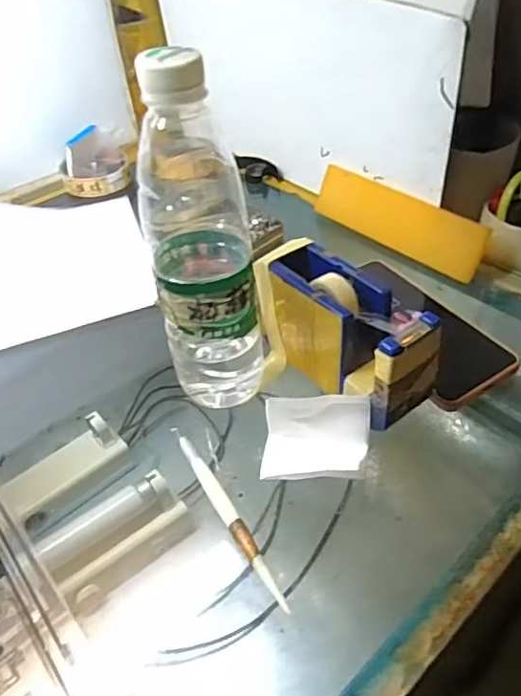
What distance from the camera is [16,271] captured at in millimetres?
561

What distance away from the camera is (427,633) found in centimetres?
28.6

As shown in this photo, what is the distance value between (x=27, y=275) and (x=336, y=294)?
1.141 feet

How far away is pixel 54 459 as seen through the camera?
608 mm

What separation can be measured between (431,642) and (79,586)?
29.7 centimetres

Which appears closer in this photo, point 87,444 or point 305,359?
point 305,359

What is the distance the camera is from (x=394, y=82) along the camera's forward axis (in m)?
0.475

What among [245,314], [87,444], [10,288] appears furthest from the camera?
[87,444]

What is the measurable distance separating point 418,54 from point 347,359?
257 millimetres

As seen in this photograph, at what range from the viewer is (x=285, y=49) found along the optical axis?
56.1cm

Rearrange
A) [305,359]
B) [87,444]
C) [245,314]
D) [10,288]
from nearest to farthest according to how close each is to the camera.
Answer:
[245,314], [305,359], [10,288], [87,444]

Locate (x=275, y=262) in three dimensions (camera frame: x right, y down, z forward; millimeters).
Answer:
(11, -59, 388)

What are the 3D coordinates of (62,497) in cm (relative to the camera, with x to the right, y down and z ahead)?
(-19.1, 14.5, 54.5)

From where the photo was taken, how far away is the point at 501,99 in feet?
1.811

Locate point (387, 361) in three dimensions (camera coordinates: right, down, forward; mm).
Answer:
(74, 8, 325)

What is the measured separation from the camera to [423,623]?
0.289m

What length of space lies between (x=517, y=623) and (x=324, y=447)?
2.825 ft

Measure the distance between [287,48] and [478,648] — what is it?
997 mm

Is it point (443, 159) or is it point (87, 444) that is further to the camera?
point (87, 444)

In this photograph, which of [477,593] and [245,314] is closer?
[477,593]

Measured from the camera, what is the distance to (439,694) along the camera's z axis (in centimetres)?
95.4

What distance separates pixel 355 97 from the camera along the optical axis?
522 millimetres

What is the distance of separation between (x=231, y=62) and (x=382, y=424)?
47.5cm
